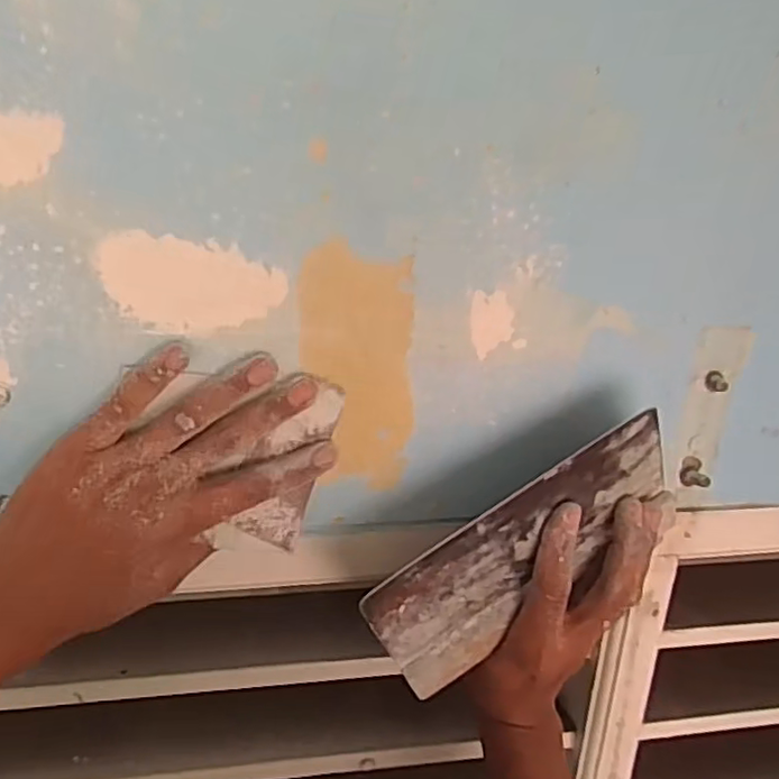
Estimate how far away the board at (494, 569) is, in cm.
39.1
